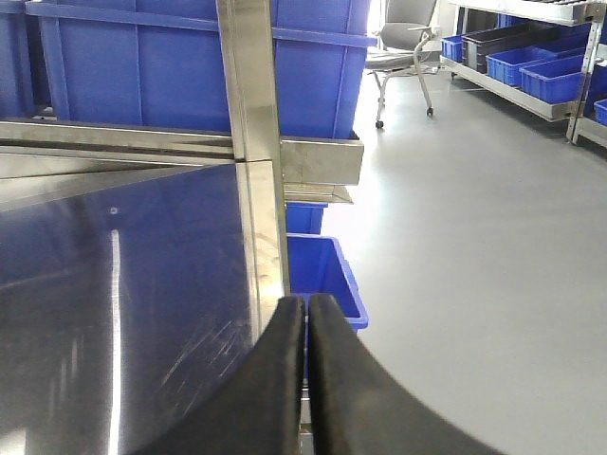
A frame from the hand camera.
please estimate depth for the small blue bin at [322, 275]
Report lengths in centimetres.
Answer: 135.0cm
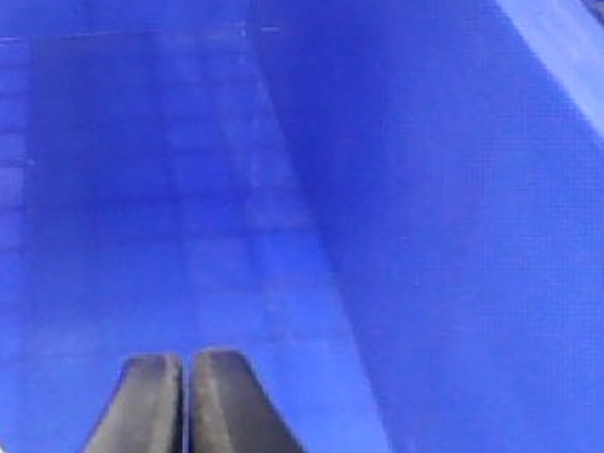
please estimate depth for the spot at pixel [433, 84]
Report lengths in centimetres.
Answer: 29.3cm
